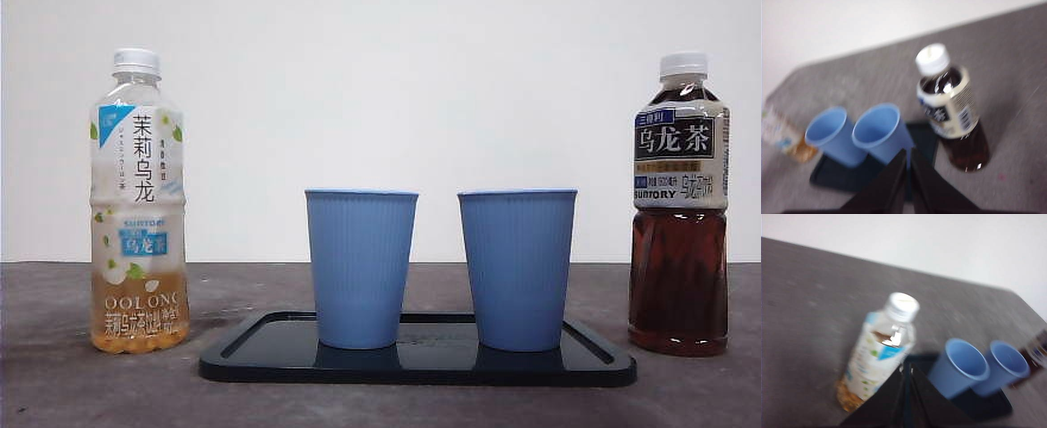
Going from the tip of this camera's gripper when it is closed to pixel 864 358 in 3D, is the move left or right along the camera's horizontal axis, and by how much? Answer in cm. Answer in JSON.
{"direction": "left", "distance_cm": 5.2}

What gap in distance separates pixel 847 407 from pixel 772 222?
55.1cm

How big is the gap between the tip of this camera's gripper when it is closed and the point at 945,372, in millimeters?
236

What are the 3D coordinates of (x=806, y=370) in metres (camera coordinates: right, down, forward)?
(-0.172, 0.084, 0.347)

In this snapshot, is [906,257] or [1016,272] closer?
[906,257]

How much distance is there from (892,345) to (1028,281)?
3.497 ft

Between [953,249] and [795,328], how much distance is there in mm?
628

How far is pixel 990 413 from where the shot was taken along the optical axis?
426mm

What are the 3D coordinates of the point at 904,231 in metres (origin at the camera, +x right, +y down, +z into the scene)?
(-0.009, -0.301, 0.679)

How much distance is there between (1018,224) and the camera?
0.794m

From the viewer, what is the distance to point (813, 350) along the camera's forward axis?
379mm

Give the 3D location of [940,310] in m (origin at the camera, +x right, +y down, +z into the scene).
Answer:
(0.110, -0.037, 0.664)

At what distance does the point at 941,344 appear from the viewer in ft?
1.757

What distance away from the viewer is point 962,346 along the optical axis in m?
0.386

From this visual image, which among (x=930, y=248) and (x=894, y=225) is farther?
(x=930, y=248)

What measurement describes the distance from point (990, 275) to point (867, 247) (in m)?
0.582

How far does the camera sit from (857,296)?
0.548 m

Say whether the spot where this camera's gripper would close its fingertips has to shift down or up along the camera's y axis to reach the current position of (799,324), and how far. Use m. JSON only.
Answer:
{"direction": "up", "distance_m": 0.024}

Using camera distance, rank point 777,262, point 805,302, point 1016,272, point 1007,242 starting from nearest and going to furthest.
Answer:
point 805,302 < point 777,262 < point 1007,242 < point 1016,272

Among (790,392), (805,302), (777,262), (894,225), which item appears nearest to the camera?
(790,392)

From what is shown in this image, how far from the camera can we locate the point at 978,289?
92.0 cm

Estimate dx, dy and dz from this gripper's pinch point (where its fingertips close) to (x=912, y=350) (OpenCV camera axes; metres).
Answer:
(0.011, 0.041, 0.354)

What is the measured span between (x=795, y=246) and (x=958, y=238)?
554mm

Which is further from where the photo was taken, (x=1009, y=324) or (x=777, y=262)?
(x=1009, y=324)

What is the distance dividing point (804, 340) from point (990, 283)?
874 mm

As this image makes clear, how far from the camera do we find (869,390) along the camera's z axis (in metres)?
0.274

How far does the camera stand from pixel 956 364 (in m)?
0.406
